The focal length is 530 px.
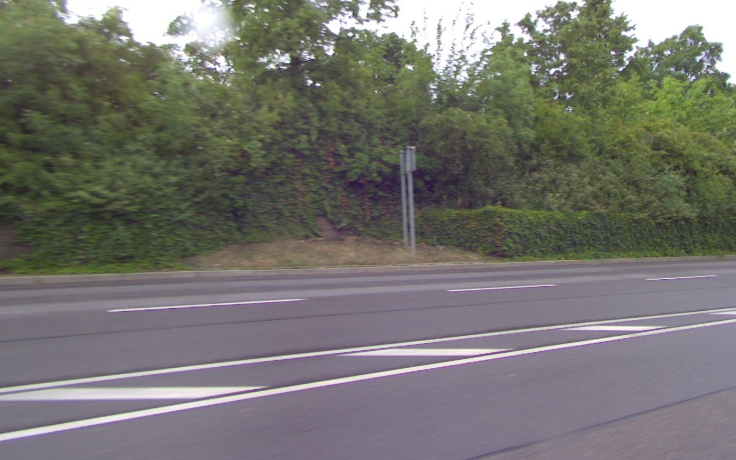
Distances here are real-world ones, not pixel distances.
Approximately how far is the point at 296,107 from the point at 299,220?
3.24 metres

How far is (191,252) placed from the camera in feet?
40.1

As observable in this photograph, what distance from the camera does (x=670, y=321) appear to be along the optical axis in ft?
24.6

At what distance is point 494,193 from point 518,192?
800 millimetres

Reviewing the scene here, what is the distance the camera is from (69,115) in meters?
11.7

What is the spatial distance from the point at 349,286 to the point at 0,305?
5.55m

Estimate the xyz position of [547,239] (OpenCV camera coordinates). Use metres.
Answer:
(5.72, 0.29, 16.89)

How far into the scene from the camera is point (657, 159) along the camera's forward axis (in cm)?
2114

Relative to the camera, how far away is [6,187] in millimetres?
10593

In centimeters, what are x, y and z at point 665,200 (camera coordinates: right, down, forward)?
(1104, -107, 1964)

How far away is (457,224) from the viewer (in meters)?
16.4

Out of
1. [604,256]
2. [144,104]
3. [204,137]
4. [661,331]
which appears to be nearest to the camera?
[661,331]

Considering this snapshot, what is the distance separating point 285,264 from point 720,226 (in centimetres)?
1842

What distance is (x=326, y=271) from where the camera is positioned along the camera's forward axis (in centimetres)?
1238

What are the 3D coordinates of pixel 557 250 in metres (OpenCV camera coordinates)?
(6.03, 0.63, 16.83)

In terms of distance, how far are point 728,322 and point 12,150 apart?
13.0 m

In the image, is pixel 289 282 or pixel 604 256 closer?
pixel 289 282

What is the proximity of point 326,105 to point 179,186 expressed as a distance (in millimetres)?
5022

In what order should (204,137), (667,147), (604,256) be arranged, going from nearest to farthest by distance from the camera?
(204,137) < (604,256) < (667,147)

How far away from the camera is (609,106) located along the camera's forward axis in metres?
23.2

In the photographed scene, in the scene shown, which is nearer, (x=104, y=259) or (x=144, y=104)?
(x=104, y=259)

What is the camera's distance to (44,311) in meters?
7.15

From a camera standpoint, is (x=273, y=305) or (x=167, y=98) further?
(x=167, y=98)
